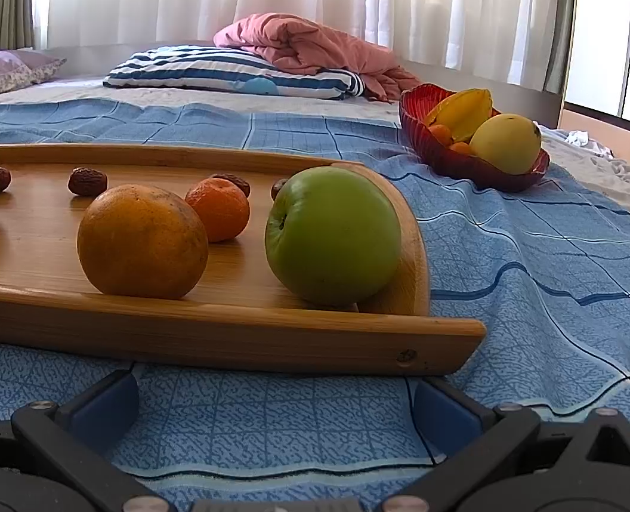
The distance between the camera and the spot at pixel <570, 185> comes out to 0.538 meters.
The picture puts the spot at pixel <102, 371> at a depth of 0.148 meters.
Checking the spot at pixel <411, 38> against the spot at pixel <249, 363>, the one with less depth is the spot at pixel <249, 363>.
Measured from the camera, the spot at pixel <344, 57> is 1.172 meters away.
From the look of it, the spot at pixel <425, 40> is 1.595 meters from the camera.
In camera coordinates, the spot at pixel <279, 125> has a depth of 0.620 meters.
